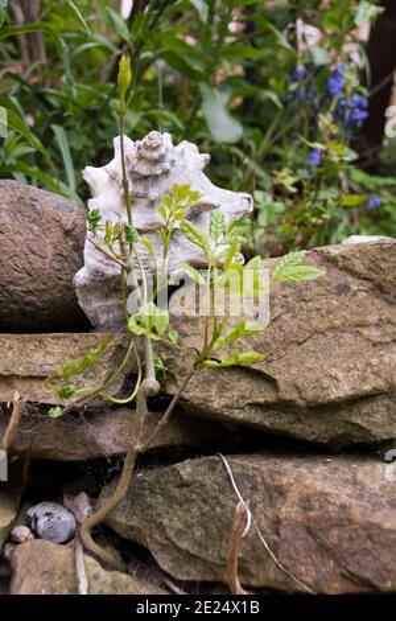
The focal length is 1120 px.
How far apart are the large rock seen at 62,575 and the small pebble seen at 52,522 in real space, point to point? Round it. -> about 3 inches
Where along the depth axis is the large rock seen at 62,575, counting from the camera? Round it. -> about 39 inches
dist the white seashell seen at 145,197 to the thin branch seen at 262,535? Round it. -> about 14 inches
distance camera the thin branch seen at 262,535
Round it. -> about 40 inches
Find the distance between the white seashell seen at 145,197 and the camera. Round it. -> about 44 inches
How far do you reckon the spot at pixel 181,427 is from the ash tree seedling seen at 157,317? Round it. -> about 9 inches
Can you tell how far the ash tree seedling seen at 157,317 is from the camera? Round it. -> about 38 inches
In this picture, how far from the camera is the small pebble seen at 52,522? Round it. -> about 43 inches
